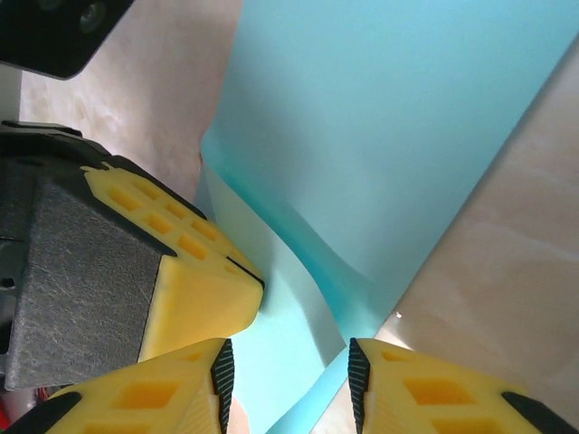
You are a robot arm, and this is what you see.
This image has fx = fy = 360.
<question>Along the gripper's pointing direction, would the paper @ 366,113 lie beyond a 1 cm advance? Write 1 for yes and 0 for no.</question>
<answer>1</answer>
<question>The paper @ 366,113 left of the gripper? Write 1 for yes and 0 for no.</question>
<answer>0</answer>
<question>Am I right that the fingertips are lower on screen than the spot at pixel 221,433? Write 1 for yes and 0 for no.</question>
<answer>0</answer>
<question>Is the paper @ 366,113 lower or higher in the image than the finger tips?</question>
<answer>higher</answer>
